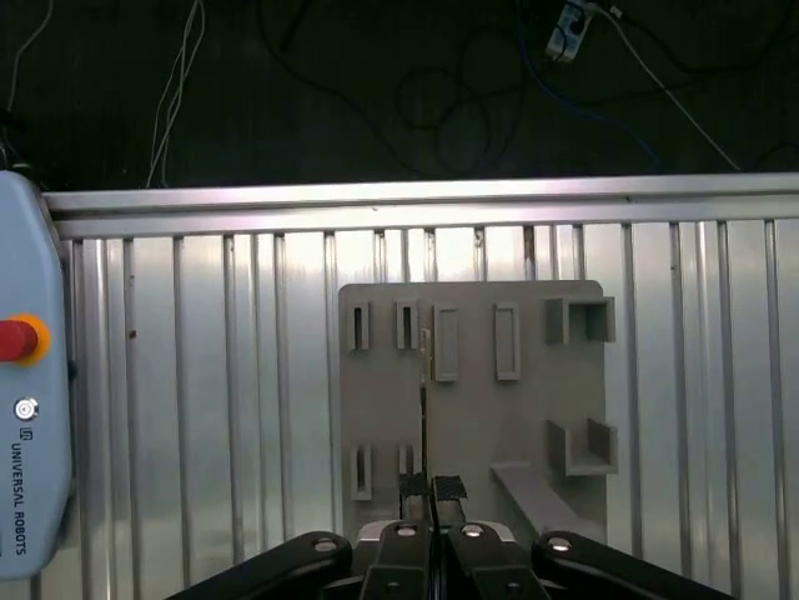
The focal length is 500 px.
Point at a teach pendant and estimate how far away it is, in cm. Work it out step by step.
Pixel: (28, 389)
Edges: (36, 189), (36, 573)
Span in the image = 573 - 189 = 384 px
True span ≈ 27.9 cm
Depth = focal length * true span / span in the image = 500 * 27.9 / 384 = 36.3 cm
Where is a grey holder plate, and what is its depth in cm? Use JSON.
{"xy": [468, 376], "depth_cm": 38.5}
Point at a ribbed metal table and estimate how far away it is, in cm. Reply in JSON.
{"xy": [201, 414], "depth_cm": 38.8}
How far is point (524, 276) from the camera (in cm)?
39.4
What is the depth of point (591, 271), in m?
0.40
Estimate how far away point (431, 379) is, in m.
0.38
